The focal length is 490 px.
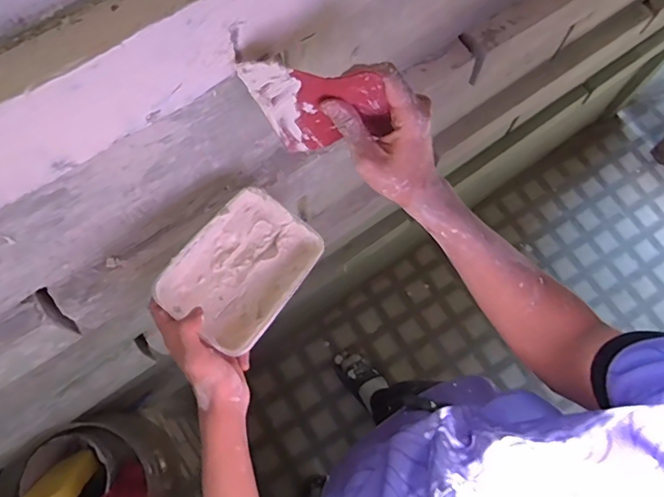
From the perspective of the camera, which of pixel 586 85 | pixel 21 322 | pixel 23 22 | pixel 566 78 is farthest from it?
pixel 586 85

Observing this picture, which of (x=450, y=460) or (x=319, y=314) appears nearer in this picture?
(x=450, y=460)

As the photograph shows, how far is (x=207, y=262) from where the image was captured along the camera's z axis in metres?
0.528

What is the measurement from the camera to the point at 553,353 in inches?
17.96

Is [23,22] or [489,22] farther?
[489,22]

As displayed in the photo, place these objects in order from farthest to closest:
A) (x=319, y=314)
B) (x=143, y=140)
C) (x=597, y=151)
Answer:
(x=597, y=151), (x=319, y=314), (x=143, y=140)

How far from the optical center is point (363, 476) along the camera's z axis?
540 mm

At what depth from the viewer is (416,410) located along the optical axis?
604 millimetres

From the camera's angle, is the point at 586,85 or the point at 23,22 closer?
the point at 23,22

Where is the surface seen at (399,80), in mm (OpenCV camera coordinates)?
(50, -124, 359)

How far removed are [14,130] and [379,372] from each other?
1355mm

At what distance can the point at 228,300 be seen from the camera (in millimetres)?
522

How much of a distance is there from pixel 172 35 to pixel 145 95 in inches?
1.95

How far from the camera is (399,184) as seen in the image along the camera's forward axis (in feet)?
1.352

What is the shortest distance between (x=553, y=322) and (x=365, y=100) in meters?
0.266

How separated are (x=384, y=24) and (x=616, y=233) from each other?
5.038 feet

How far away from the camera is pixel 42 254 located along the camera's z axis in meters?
0.484

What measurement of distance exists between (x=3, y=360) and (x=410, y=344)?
4.023 feet

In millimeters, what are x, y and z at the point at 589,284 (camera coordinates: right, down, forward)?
(849, 117, 1605)

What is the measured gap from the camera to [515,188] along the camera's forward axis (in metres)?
1.800

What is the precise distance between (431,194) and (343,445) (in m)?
1.203

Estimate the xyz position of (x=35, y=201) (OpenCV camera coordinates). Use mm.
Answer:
(-258, -41, 423)

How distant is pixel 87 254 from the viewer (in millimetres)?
530
